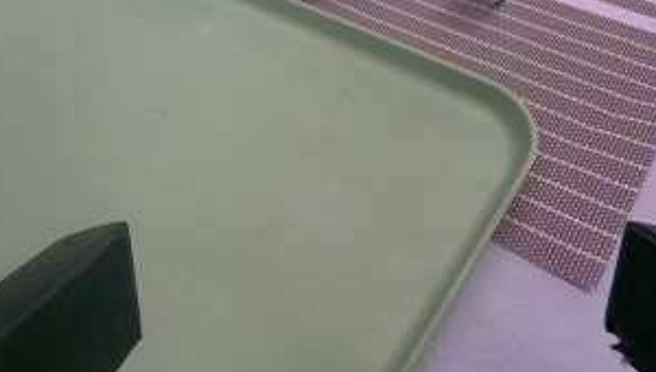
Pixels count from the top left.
### Is a green tray visible?
yes

### Estimate, in the real 3D scene, the distance from pixel <534, 298> to pixel <434, 351>. I need it in centimeters. Digits only.
4.5

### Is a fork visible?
no

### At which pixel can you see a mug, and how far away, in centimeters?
not in the image

